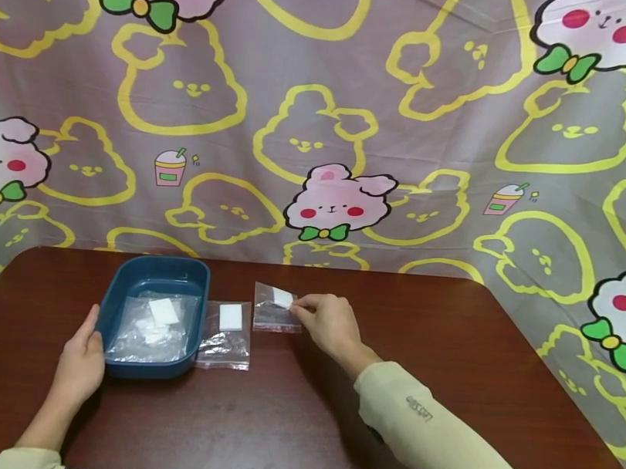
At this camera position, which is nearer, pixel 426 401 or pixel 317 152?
pixel 426 401

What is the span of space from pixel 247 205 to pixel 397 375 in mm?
407

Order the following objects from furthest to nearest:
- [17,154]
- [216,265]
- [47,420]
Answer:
[216,265], [17,154], [47,420]

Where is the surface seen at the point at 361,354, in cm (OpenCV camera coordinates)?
(6.2, 17.7, 50.9)

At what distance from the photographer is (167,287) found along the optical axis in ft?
2.136

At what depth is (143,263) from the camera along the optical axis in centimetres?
65.1

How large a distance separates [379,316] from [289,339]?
0.208m

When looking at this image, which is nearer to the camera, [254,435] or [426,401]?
[426,401]

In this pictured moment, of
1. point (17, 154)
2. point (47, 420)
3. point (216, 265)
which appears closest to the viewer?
point (47, 420)

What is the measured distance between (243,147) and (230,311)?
327 mm

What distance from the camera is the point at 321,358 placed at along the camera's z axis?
61.0cm

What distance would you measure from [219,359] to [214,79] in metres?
0.482

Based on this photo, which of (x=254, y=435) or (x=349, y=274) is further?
(x=349, y=274)

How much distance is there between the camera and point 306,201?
0.679 m

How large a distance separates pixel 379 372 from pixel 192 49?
537mm

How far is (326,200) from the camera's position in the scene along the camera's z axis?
0.687 meters

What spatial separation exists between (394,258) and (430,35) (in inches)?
18.30

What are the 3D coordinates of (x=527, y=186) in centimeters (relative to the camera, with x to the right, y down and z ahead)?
(38.5, -9.8, 72.8)

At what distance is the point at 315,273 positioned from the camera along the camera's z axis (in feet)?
2.676

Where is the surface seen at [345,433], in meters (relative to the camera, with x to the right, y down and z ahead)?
(0.042, 0.303, 0.525)

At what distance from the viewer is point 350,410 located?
55.2 centimetres

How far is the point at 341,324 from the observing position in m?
0.534

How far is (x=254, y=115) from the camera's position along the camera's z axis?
21.75 inches
